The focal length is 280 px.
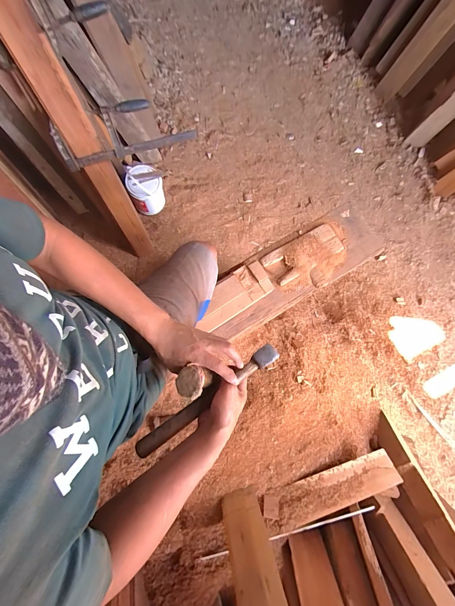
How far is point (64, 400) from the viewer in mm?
247

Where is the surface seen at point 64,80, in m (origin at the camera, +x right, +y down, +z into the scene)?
(-0.504, -0.688, 0.854)

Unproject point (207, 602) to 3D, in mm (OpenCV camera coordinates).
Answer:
(-49, 748, 691)

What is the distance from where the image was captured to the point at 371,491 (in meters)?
0.877

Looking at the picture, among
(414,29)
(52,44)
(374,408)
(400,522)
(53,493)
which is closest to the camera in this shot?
(53,493)

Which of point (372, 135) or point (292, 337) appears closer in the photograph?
point (292, 337)

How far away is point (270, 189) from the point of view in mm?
1670

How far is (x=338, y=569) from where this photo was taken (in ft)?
2.419

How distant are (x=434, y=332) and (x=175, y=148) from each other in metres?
1.846

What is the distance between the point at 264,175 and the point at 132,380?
157.8cm

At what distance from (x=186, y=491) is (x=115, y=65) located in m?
1.670

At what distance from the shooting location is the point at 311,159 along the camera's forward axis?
1.825 m

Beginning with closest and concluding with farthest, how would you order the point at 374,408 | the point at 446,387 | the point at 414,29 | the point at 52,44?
the point at 52,44
the point at 374,408
the point at 446,387
the point at 414,29

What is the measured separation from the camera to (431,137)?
1.775 metres

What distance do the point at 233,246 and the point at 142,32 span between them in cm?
162.9

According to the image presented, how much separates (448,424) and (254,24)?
284.1 cm

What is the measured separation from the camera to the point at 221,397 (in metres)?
0.475

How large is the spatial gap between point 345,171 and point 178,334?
1756 mm

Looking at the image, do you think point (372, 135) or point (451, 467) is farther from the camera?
point (372, 135)

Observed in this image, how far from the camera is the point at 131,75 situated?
1343 millimetres

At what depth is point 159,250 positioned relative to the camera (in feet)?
4.969

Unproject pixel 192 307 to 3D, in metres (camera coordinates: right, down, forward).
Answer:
(-0.081, 0.010, 0.645)

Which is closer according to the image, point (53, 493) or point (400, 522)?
point (53, 493)
